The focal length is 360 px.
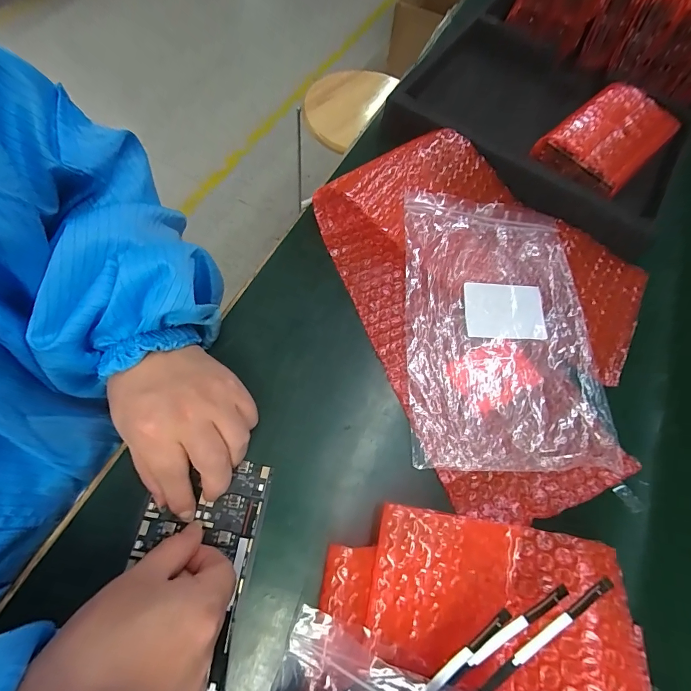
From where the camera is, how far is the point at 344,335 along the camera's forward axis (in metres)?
0.301

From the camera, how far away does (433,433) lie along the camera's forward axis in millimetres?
267

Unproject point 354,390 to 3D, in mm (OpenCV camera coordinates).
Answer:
(7, 35, 279)

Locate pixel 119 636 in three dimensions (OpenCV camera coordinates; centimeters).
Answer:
(-9.8, 12.6, 15.6)

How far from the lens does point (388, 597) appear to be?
209 mm

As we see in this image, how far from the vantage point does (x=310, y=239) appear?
33.2 centimetres

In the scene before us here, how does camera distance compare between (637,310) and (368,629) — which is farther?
(637,310)

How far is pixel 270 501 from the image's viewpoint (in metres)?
0.247

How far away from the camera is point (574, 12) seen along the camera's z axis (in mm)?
419

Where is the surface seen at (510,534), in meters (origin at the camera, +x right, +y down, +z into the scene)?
(0.104, 0.118, 0.225)

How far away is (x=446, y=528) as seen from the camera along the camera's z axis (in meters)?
0.218

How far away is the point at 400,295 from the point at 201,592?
0.245 metres

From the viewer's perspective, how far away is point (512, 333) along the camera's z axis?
30.3 cm

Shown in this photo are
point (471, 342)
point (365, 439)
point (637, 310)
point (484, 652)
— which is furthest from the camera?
point (637, 310)

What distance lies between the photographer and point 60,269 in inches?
8.07

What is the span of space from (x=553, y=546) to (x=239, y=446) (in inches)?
8.16

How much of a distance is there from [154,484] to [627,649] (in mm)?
287

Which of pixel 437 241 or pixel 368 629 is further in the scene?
pixel 437 241

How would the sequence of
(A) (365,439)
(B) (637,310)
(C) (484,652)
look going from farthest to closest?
(B) (637,310) → (A) (365,439) → (C) (484,652)

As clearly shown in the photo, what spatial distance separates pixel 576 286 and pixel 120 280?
14.37 inches

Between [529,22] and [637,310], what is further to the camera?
[529,22]

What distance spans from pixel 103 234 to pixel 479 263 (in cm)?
29.0

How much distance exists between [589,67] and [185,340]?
0.587m
